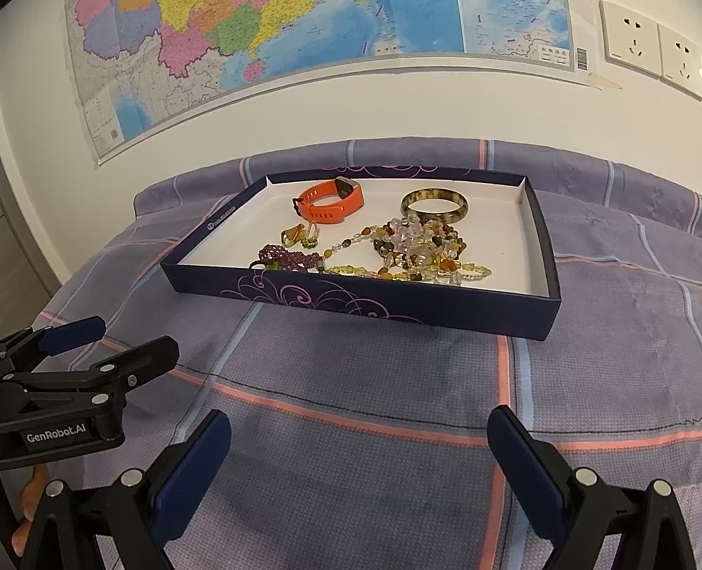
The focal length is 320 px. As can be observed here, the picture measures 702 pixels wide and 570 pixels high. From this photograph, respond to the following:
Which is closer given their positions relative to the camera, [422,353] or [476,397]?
[476,397]

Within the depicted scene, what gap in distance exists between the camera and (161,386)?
17.5cm

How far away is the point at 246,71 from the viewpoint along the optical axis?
0.363 meters

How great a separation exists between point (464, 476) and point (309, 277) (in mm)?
136

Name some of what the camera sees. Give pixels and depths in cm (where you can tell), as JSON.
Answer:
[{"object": "orange watch", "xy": [330, 200]}, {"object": "brown bangle", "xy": [436, 206]}, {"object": "shallow dark blue box", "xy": [356, 303], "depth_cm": 18.8}, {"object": "purple bead bracelet", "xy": [286, 257]}]

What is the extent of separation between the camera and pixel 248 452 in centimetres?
13.3

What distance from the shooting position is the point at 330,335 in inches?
7.35

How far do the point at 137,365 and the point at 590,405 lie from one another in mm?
221

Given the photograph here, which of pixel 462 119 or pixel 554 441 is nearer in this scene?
pixel 554 441

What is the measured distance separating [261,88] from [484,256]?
38.0 centimetres

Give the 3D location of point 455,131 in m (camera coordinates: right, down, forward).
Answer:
(0.127, -0.195, 0.347)

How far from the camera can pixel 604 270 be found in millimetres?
187

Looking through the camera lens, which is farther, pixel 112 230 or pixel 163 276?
pixel 112 230

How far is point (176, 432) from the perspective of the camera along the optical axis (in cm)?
14.5

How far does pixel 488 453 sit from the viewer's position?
0.372ft

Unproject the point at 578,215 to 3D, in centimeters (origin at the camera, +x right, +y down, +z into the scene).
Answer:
(22.0, -7.6, 24.7)

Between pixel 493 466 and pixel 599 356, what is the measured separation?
9.3 centimetres

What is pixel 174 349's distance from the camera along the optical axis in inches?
5.77
